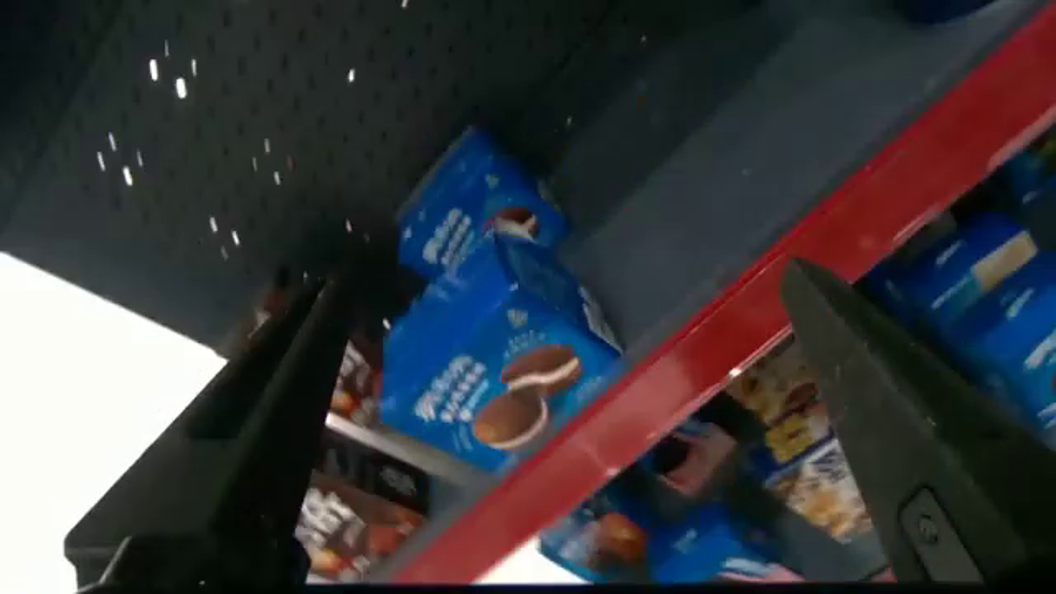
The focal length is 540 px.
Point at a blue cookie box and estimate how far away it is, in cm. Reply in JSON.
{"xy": [479, 182], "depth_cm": 39.8}
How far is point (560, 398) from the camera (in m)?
0.31
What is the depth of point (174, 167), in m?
0.47
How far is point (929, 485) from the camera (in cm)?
7.7
